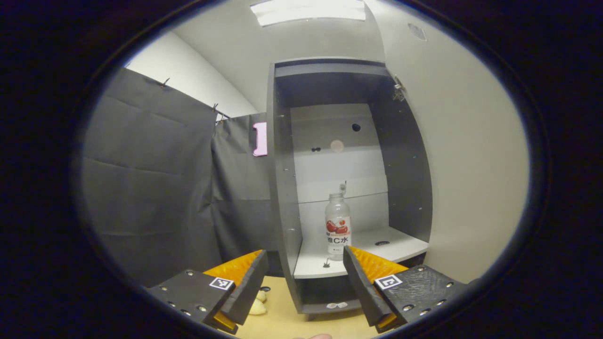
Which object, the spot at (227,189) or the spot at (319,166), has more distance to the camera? The spot at (227,189)
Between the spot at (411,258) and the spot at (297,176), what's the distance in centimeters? Roughly 53.8cm
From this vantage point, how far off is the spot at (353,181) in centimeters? Roughly 58.5cm
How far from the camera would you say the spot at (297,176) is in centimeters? Roughly 60.7cm
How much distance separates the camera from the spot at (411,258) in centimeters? Roughly 27.0cm
